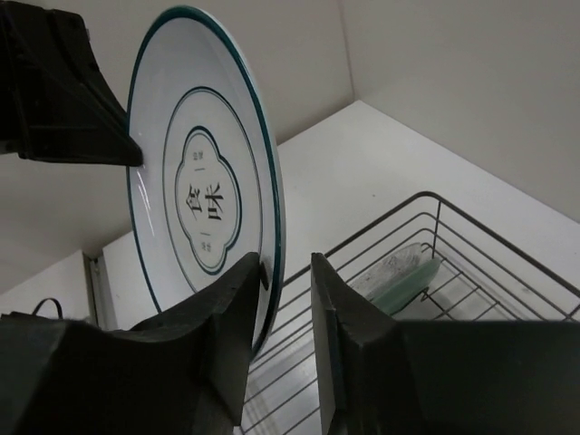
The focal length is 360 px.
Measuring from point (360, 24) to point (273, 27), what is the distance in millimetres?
178

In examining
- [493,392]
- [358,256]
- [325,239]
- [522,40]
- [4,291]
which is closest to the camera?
[493,392]

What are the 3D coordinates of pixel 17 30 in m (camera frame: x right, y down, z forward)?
(-0.175, -0.115, 0.220)

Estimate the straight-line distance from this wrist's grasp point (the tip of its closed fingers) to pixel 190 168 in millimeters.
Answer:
84

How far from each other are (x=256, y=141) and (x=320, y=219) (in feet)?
1.738

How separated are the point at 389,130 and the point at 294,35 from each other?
0.284 metres

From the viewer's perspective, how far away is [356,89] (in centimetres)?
87.6

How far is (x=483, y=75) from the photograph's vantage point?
20.80 inches

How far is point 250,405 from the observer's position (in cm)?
47.3

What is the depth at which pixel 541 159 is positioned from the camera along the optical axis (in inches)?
20.52

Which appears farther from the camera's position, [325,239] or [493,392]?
[325,239]

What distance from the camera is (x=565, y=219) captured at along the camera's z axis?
0.535 metres

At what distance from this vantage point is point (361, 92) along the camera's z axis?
2.851 feet

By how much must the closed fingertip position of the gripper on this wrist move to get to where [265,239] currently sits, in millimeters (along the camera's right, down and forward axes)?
(-7, -9, -9)

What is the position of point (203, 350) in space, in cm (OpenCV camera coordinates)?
(-1.7, 2.4, 6.4)

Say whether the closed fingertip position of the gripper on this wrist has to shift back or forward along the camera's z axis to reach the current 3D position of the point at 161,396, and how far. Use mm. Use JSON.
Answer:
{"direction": "back", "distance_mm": 96}

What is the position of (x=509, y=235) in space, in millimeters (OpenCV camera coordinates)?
(327, 31, 544)

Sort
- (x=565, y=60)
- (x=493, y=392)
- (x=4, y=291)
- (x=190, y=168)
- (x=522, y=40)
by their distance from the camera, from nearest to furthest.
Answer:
(x=493, y=392)
(x=190, y=168)
(x=565, y=60)
(x=522, y=40)
(x=4, y=291)

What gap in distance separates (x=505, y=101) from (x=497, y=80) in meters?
0.033

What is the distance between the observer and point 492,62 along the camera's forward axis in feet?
1.653

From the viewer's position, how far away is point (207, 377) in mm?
66

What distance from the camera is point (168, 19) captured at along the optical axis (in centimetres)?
16.4

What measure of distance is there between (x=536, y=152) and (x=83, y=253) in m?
0.876

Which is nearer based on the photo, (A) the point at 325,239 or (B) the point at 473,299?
(B) the point at 473,299

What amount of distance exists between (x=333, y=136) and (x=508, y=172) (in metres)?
0.372

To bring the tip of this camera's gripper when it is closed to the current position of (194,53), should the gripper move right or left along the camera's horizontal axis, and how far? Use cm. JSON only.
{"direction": "left", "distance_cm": 4.2}
